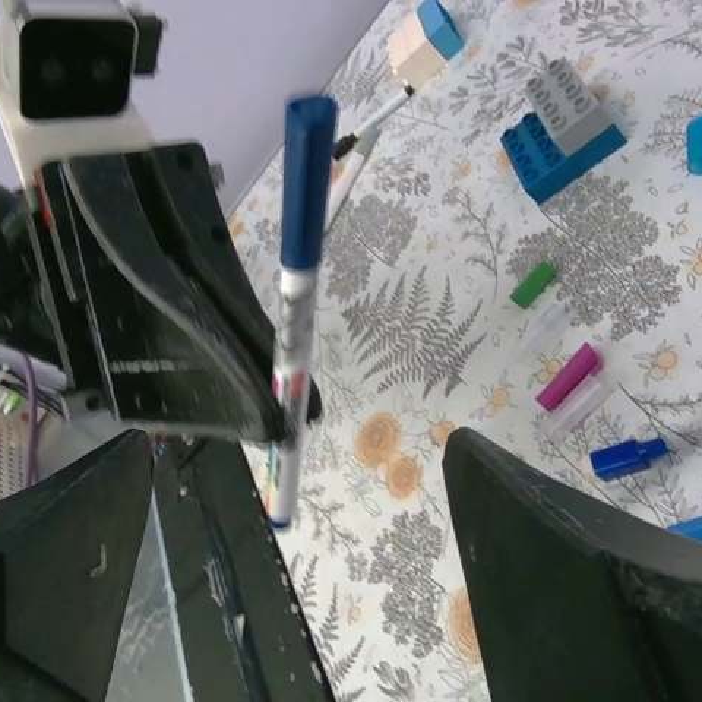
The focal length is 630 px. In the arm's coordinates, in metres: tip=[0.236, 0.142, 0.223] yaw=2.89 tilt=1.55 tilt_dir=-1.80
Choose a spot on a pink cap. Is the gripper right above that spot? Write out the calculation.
Pink cap: pixel (581, 366)
Going straight down, the gripper lands at: (675, 618)
Offset right in the image ~ 0.000 m
Offset up in the image ~ 0.129 m
Image right, in the arm's axes = (cos(yaw), sin(yaw)) = (cos(2.89), sin(2.89)) = (-0.969, 0.249)
Image up, in the arm's axes = (-sin(yaw), cos(yaw)) = (-0.249, -0.969)
Move = offset right * image right + offset up * image up = 0.000 * (-0.969, 0.249) + 0.129 * (-0.249, -0.969) = (-0.032, -0.125) m
Goal = tip + move = (0.236, 0.142) + (-0.032, -0.125) = (0.204, 0.017) m
Length of the move = sqrt((-0.032)**2 + (-0.125)**2) = 0.129 m
Lined up (within 0.02 m)? 0.129 >= 0.02, so no
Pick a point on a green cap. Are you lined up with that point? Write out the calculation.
Green cap: pixel (534, 284)
Going straight down, the gripper lands at: (675, 618)
Offset right in the image ~ -0.012 m
Offset up in the image ~ 0.199 m
Image right, in the arm's axes = (cos(yaw), sin(yaw)) = (cos(2.89), sin(2.89)) = (-0.969, 0.249)
Image up, in the arm's axes = (-sin(yaw), cos(yaw)) = (-0.249, -0.969)
Move = offset right * image right + offset up * image up = -0.012 * (-0.969, 0.249) + 0.199 * (-0.249, -0.969) = (-0.038, -0.196) m
Goal = tip + move = (0.236, 0.142) + (-0.038, -0.196) = (0.198, -0.054) m
Length of the move = sqrt((-0.038)**2 + (-0.196)**2) = 0.200 m
Lined up (within 0.02 m)? 0.200 >= 0.02, so no
